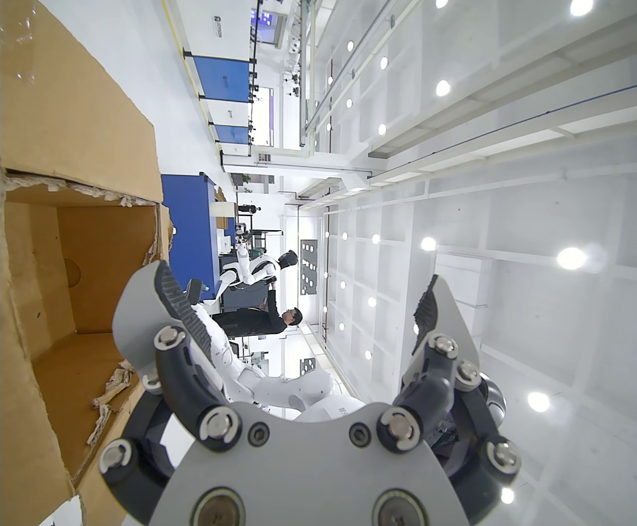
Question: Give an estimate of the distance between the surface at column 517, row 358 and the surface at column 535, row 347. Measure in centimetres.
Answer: ~51.8 centimetres

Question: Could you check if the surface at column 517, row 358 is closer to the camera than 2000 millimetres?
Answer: no

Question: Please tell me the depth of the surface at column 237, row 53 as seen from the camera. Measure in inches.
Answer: ~127.5 inches

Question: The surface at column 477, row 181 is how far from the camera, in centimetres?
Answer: ~571.3 centimetres

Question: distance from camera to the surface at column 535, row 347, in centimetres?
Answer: ~474.0 centimetres

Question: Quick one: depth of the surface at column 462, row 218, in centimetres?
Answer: ~614.6 centimetres

